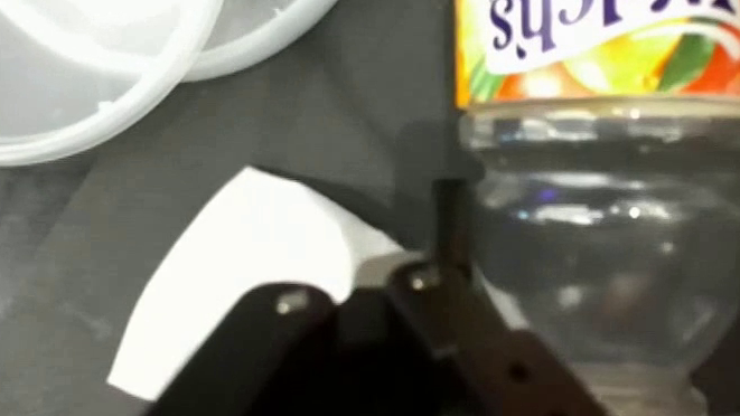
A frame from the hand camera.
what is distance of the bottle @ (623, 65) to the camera ~0.130 m
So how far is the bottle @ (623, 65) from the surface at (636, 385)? ~0.057 m
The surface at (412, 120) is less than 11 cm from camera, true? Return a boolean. false
